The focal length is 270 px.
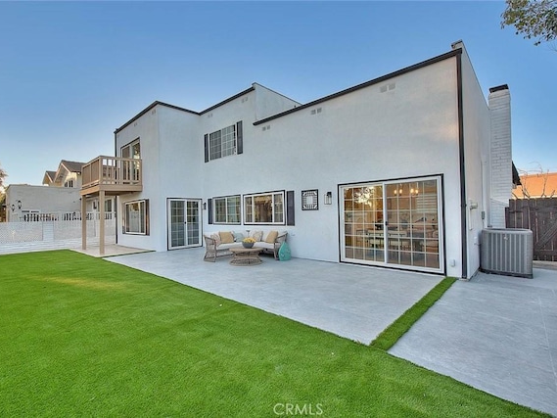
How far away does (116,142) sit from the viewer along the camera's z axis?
15.9 m

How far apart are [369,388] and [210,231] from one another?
11.3 metres

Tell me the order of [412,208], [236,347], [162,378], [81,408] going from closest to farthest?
[81,408] < [162,378] < [236,347] < [412,208]

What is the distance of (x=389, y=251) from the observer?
703cm

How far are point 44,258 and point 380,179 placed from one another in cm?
1232

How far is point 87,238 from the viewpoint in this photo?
47.9 feet

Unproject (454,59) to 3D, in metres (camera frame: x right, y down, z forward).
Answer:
(3.92, -3.33, 5.96)

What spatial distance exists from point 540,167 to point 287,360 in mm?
23686

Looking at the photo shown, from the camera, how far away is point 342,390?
2.23m

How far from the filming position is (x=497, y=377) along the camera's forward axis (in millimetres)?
2425

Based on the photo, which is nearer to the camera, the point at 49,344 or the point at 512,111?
the point at 49,344

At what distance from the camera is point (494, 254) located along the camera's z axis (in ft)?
21.3

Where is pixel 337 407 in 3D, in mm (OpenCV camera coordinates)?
(443, 1499, 2032)

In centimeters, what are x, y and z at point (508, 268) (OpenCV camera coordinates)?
(543, 141, 629)

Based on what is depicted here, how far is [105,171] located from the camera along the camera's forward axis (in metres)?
11.8

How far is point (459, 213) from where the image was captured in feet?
19.6

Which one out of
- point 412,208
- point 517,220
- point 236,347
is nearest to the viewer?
point 236,347

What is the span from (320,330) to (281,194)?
661cm

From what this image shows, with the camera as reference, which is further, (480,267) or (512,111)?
(512,111)

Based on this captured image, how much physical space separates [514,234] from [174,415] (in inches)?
298

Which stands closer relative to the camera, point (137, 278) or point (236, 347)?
point (236, 347)

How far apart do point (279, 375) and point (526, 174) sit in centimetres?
2559

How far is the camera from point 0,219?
79.3 feet
